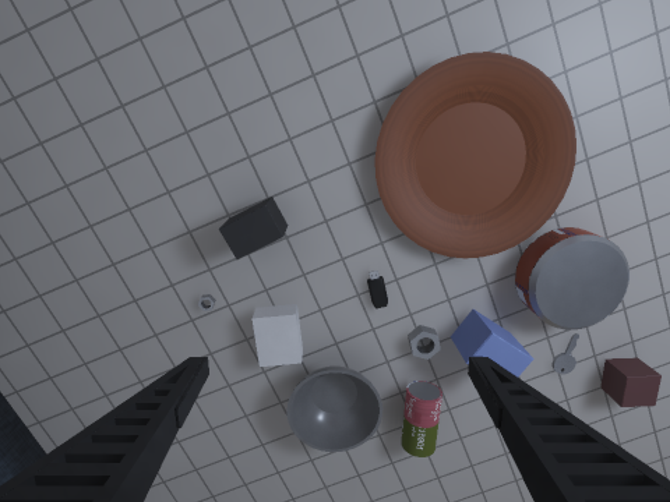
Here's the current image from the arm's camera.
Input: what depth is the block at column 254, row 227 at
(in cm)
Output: 32.8 cm.
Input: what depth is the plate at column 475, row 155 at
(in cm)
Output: 35.4 cm.
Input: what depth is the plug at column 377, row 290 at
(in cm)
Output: 38.1 cm.
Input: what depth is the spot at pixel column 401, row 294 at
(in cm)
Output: 39.1 cm.
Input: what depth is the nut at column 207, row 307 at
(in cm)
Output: 38.6 cm.
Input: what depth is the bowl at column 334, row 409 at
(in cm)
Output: 41.9 cm.
